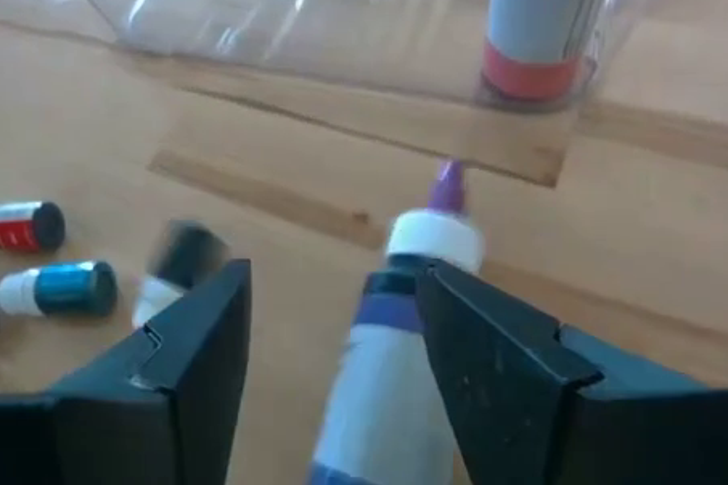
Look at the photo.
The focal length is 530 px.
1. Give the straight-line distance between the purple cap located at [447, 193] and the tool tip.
It's 85 mm.
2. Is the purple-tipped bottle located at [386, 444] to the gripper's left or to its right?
Easy: right.
